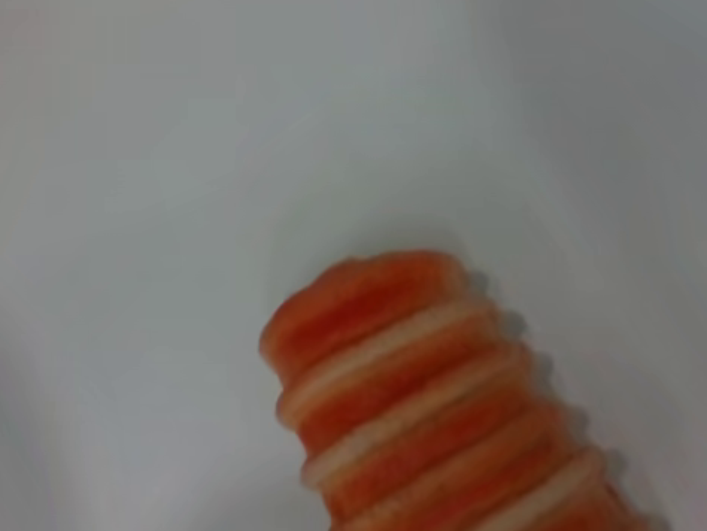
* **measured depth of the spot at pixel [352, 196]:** 242 mm
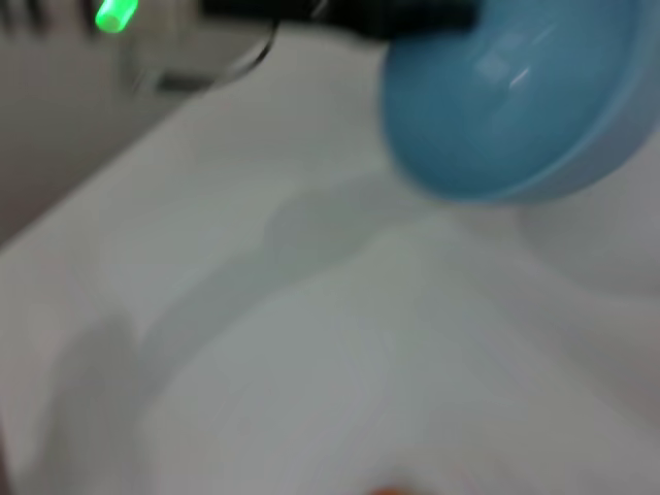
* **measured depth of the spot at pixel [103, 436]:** 422 mm
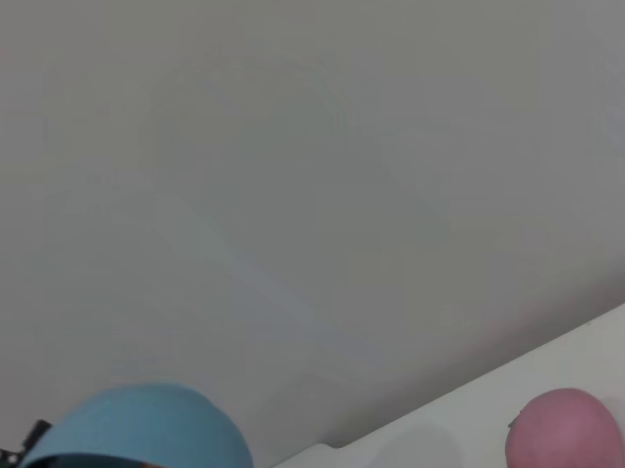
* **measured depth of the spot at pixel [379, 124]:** 408 mm
